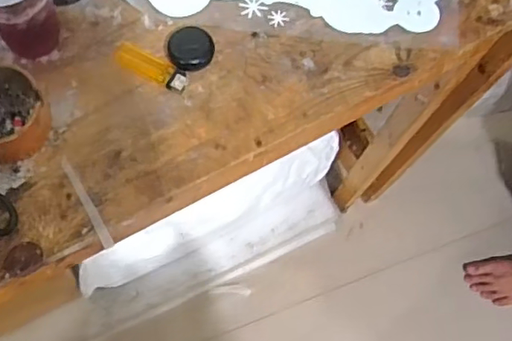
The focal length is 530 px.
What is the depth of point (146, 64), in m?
0.55
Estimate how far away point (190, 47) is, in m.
0.55
